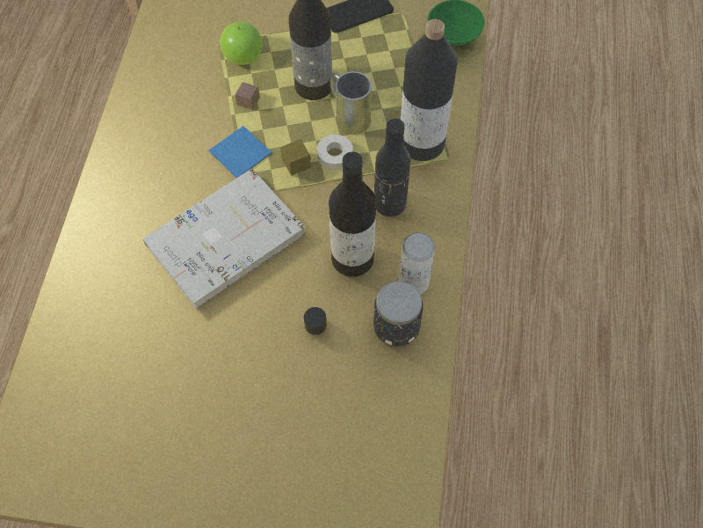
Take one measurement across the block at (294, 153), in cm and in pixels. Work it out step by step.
Physical size: about 5.7 cm
Edge pixels: (290, 143), (302, 171)
Size in pixels = sqrt((302 - 290)^2 + (171 - 143)^2) = 30 px
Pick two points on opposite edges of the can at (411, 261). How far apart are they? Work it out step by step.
Physical size: about 5.2 cm
Edge pixels: (400, 260), (432, 265)
Size in pixels = sqrt((432 - 400)^2 + (265 - 260)^2) = 32 px
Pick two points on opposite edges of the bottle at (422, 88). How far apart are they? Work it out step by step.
Physical size: about 8.3 cm
Edge pixels: (403, 87), (451, 92)
Size in pixels = sqrt((451 - 403)^2 + (92 - 87)^2) = 48 px
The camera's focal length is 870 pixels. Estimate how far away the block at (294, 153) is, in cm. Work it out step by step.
Distance = focal length * physical size / size in pixels = 870 * 5.7 / 30 = 165.3 cm
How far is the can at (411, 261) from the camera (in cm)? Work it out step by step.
Distance = focal length * physical size / size in pixels = 870 * 5.2 / 32 = 141.4 cm
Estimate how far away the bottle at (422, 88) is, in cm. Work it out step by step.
Distance = focal length * physical size / size in pixels = 870 * 8.3 / 48 = 150.4 cm
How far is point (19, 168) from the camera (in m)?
2.504
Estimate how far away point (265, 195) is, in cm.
157.5
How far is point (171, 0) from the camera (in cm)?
183.7
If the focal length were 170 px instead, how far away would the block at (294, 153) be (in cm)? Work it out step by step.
Distance = focal length * physical size / size in pixels = 170 * 5.7 / 30 = 32.3 cm
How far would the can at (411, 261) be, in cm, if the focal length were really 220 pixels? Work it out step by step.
Distance = focal length * physical size / size in pixels = 220 * 5.2 / 32 = 35.8 cm
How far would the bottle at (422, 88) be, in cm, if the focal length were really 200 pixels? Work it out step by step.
Distance = focal length * physical size / size in pixels = 200 * 8.3 / 48 = 34.6 cm
